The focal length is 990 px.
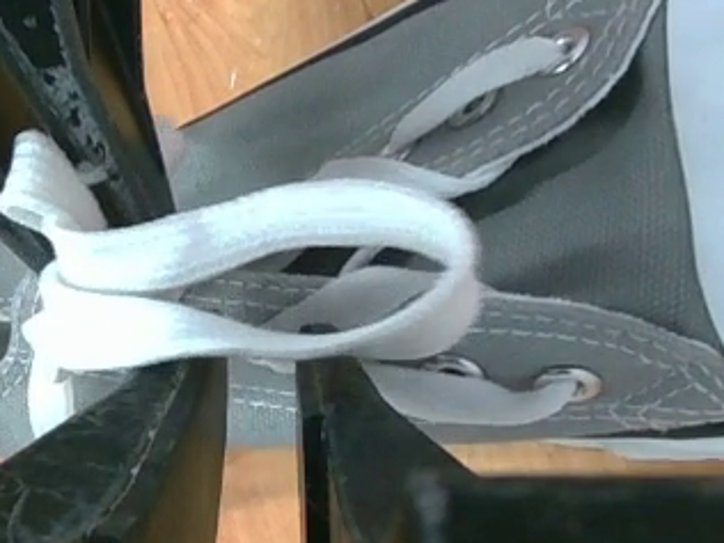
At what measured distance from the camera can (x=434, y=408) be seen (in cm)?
15.2

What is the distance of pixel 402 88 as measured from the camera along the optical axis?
0.570 feet

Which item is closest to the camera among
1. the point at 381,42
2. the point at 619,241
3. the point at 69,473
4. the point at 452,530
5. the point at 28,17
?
the point at 452,530

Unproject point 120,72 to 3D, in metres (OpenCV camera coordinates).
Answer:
(-0.036, -0.029, 0.142)

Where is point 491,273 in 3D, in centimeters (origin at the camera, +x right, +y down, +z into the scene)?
(1.9, 0.0, 15.2)

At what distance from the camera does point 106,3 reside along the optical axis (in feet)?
0.488

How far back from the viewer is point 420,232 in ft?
0.383

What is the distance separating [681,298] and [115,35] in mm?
91

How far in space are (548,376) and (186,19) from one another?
0.465 ft

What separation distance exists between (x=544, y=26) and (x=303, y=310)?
0.194ft

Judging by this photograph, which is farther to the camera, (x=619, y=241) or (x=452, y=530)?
(x=619, y=241)

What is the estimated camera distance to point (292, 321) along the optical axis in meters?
0.151

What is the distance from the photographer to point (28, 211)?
0.126 meters

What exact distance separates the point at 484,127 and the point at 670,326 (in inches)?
1.61

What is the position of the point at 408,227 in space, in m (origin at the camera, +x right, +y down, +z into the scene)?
(0.005, -0.005, 0.117)

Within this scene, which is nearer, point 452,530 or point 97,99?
point 452,530

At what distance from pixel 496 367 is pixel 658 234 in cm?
3.0

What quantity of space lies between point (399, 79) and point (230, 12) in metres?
0.075

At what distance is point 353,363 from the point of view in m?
0.125

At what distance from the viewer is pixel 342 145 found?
179mm

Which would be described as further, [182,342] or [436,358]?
[436,358]

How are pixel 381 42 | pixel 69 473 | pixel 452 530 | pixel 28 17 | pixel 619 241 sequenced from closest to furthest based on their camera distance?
pixel 452 530 → pixel 69 473 → pixel 28 17 → pixel 619 241 → pixel 381 42

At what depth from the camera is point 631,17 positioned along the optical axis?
0.146 meters
